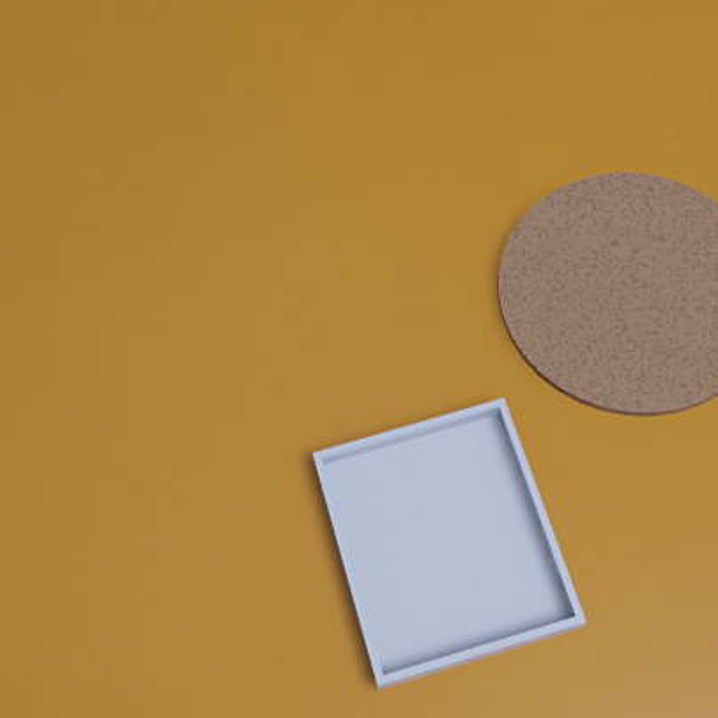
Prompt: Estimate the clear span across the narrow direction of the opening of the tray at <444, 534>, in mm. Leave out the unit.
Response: 64

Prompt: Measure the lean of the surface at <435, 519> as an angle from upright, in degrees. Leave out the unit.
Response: 90

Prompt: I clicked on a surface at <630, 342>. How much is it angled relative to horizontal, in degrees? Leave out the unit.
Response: 0

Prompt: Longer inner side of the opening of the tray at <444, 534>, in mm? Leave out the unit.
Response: 75

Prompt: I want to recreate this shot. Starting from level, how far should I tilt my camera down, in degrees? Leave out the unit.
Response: 66

